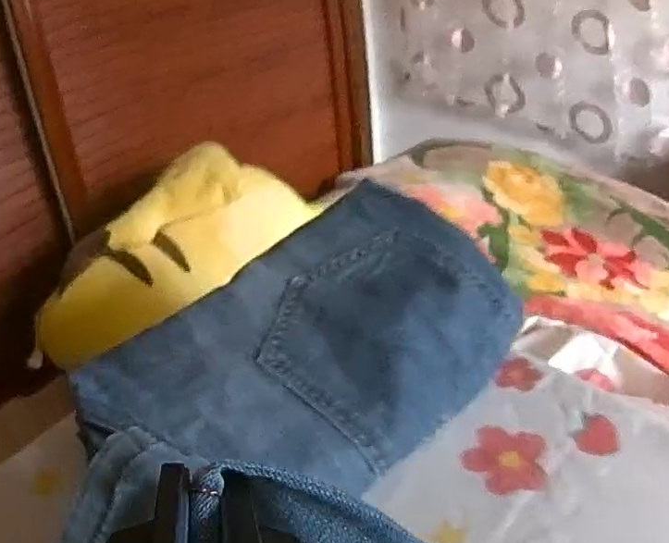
Check whether the distance from the camera to pixel (420, 523) is below 20 in. Yes or no?
=> Yes.
How far apart are pixel (80, 344) and the soft plush toy at (159, 256) in real space, point to point?
=> 5.4 in.
closer one? pixel (631, 55) / the soft plush toy at (159, 256)
=> The soft plush toy at (159, 256).
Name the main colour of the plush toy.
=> Bright yellow
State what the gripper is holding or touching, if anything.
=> The gripper is holding an edge of a piece of blue denim clothing.
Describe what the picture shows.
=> A gripper holds denim clothing on a bed with flowery bedding, with a plush toy resting against a wooden panel behind it.
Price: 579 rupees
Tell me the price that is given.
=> The price given is 579 rupees.
